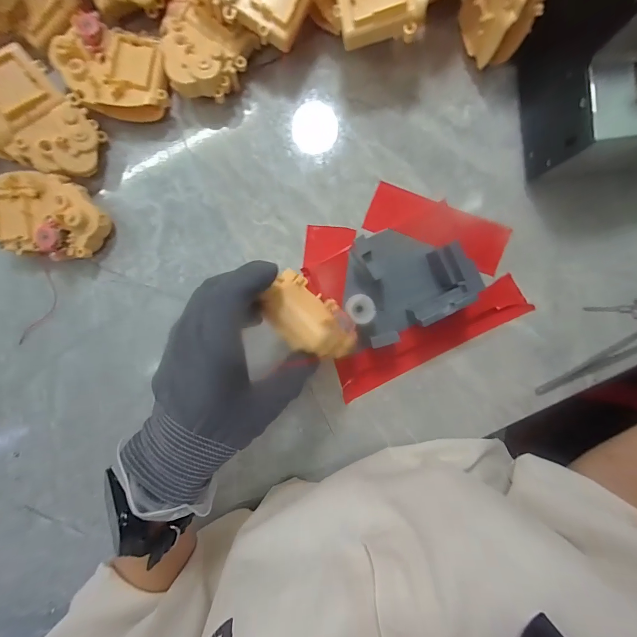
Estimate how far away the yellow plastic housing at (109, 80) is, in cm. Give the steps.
Endpoints: (50, 62), (162, 62)
Real size ≈ 10.3 cm
Size in the image = 162 − 50 = 112 px
Focal length ≈ 330 px
Depth = focal length × real size ÷ size in the image = 330 × 10.3 ÷ 112 = 30.3 cm
